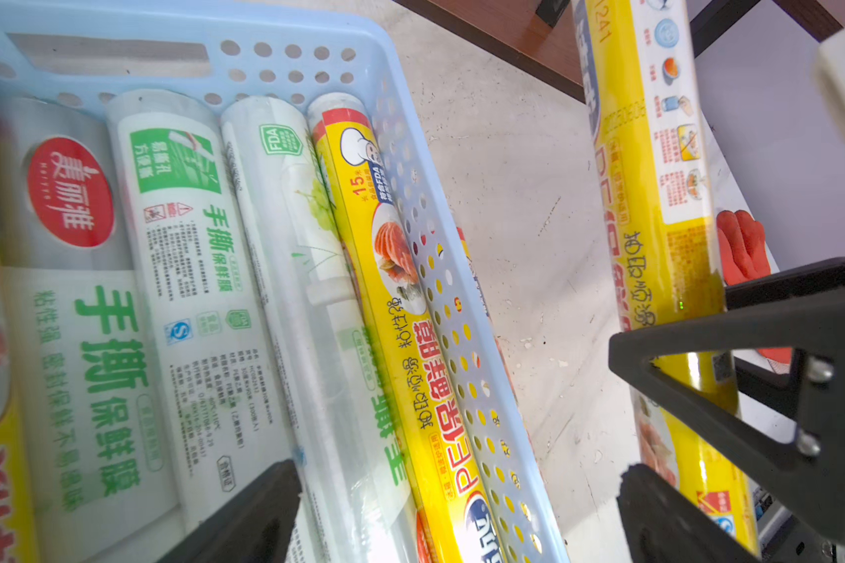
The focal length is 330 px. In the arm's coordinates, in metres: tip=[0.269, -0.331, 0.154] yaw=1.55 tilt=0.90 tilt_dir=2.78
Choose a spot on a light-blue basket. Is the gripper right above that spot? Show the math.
Light-blue basket: at (241, 50)
Spot straight below the gripper: (397, 457)
Offset right in the image ≈ -0.102 m
Offset up in the image ≈ 0.187 m
Image right, in the arm's axes = (cos(yaw), sin(yaw)) = (cos(1.55), sin(1.55)) = (0.021, 1.000)
Image up, in the arm's axes = (-sin(yaw), cos(yaw)) = (-1.000, 0.021)
Move = offset right × image right + offset up × image up = -0.102 × (0.021, 1.000) + 0.187 × (-1.000, 0.021) = (-0.189, -0.098) m
Target = tip + move = (0.269, -0.331) + (-0.189, -0.098) = (0.080, -0.429) m
Distance to move = √((-0.189)² + (-0.098)²) = 0.213 m
Lined up (within 0.02 m)? 0.213 ≥ 0.02, so no
